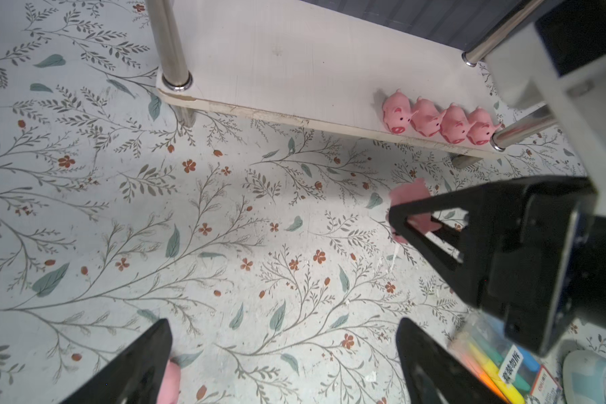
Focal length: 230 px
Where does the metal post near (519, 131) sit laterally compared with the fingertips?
Right 13.4 inches

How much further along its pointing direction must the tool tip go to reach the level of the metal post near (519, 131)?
10.4 inches

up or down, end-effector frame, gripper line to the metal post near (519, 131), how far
Up 1.1 inches

